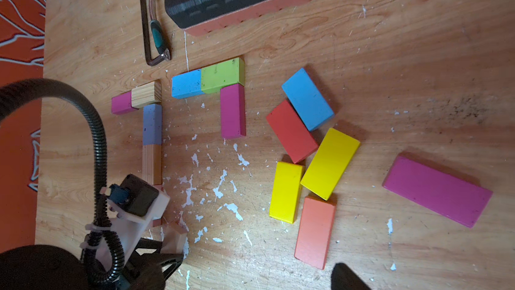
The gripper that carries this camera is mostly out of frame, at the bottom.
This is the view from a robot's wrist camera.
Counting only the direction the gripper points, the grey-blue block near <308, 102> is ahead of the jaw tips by 154 millimeters.
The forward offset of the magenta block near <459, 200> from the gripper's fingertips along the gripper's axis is 64 millimeters.
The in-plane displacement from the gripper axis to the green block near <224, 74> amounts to 33 millimeters left and 60 millimeters up.
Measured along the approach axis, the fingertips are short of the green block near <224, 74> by 218 millimeters.
